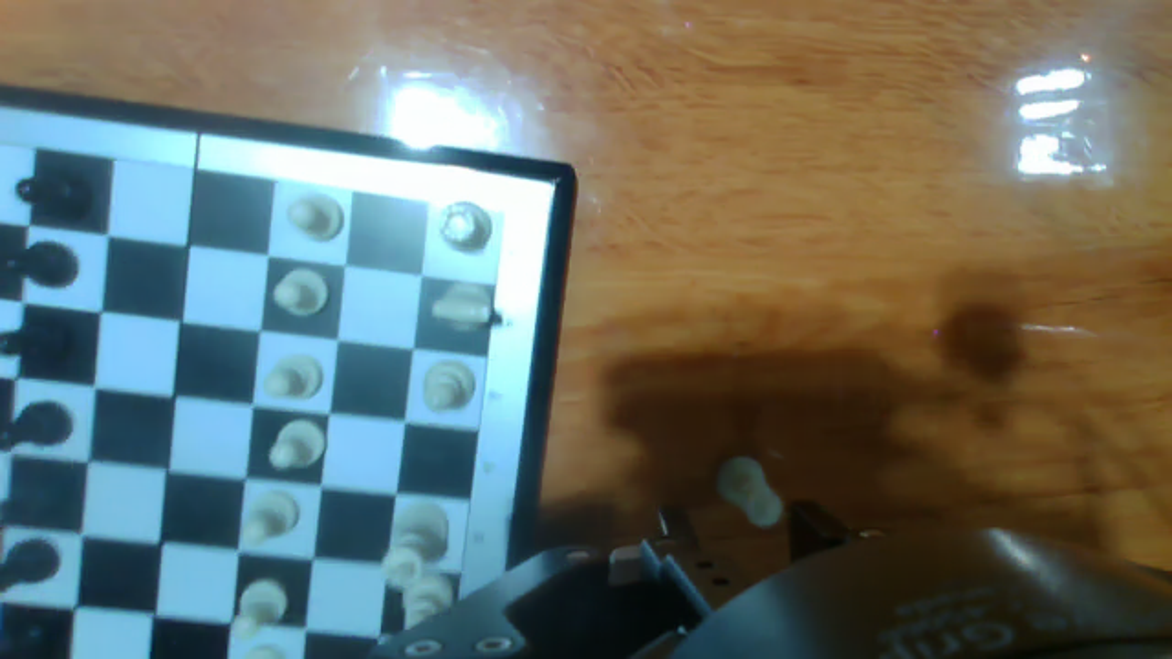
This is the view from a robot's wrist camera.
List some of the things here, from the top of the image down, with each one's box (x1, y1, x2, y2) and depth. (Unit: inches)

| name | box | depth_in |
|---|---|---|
| black and white chessboard | [0, 90, 573, 659] | 9.7 |
| black chess piece | [16, 174, 92, 220] | 9.3 |
| white chess piece | [288, 194, 344, 242] | 9.5 |
| white chess piece | [441, 201, 493, 253] | 9.0 |
| black chess piece | [2, 242, 79, 287] | 9.4 |
| white chess piece | [273, 269, 328, 317] | 9.4 |
| white chess piece | [432, 284, 493, 330] | 9.2 |
| black chess piece | [0, 324, 71, 362] | 9.4 |
| white chess piece | [264, 355, 324, 399] | 9.5 |
| white chess piece | [423, 361, 476, 412] | 9.8 |
| black chess piece | [0, 401, 73, 450] | 9.5 |
| white chess piece | [269, 419, 326, 470] | 9.5 |
| white chess piece | [718, 456, 784, 527] | 10.8 |
| white chess piece | [242, 491, 300, 546] | 9.8 |
| white chess piece | [383, 502, 449, 589] | 10.0 |
| black chess piece | [0, 540, 60, 593] | 9.7 |
| white chess piece | [403, 575, 454, 630] | 10.0 |
| white chess piece | [231, 580, 288, 639] | 9.9 |

